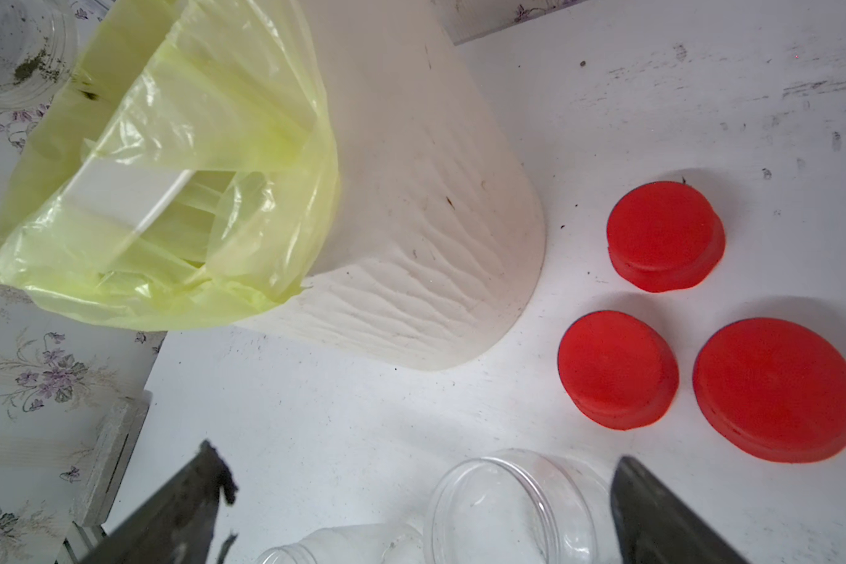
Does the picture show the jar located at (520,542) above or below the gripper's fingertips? The jar located at (520,542) appears below the gripper's fingertips in the picture.
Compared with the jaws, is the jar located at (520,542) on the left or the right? Right for the jar located at (520,542).
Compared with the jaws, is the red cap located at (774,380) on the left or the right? Right for the red cap located at (774,380).
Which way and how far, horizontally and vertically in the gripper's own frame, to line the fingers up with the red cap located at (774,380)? Go 18.9 centimeters right and 6.9 centimeters down.
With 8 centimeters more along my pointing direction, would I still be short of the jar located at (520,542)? no
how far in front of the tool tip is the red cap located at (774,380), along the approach Approx. 10.4 centimeters.
